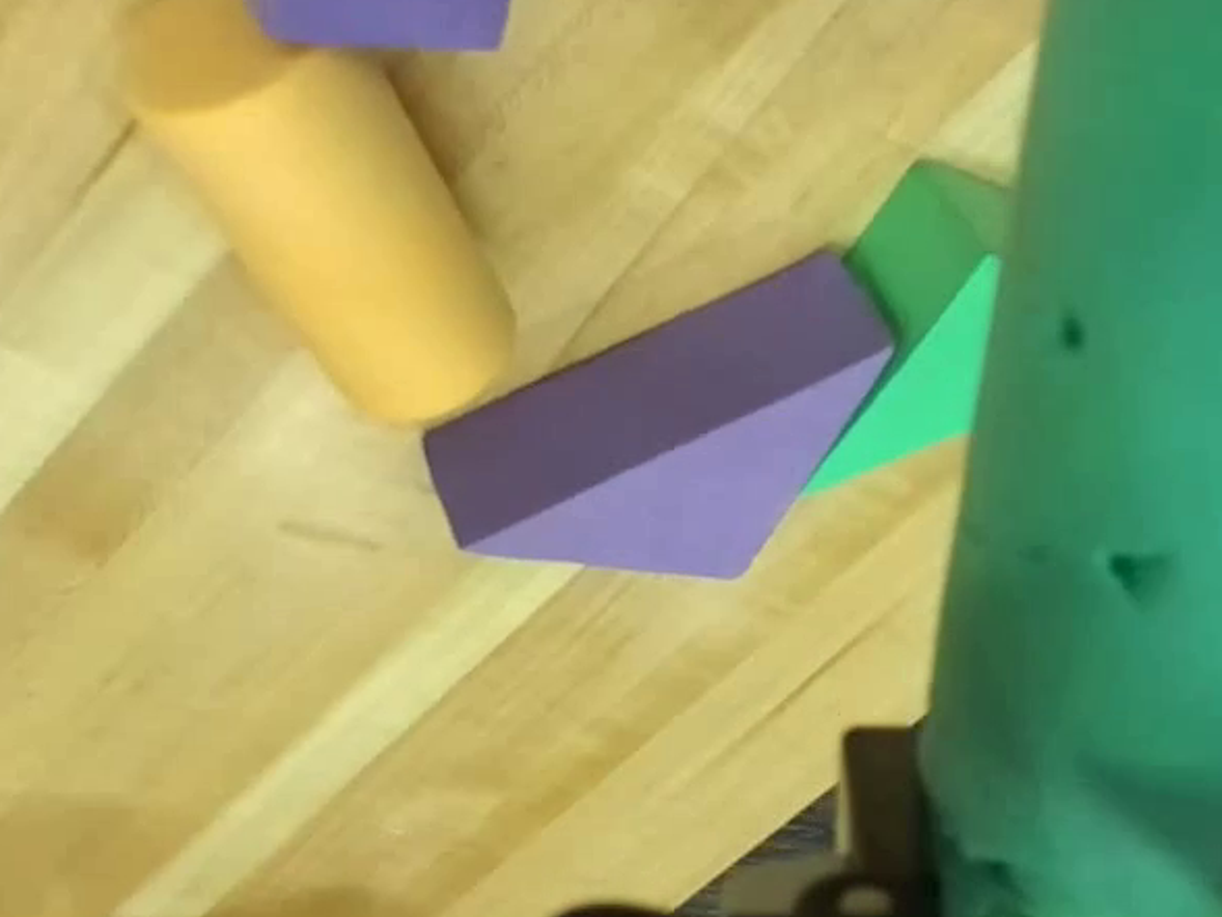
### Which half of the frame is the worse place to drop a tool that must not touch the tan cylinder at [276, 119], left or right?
Left

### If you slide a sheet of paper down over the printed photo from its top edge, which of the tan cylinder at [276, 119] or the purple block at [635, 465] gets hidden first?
The tan cylinder

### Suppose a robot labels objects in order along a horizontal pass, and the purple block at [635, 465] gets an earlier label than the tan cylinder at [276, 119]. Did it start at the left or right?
Right

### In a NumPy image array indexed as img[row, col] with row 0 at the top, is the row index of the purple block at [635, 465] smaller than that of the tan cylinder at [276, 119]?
No

